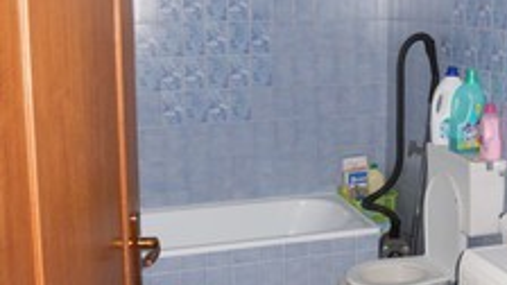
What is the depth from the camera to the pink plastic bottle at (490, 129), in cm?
303.3
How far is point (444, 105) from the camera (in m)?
3.216
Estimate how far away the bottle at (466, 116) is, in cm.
313.3
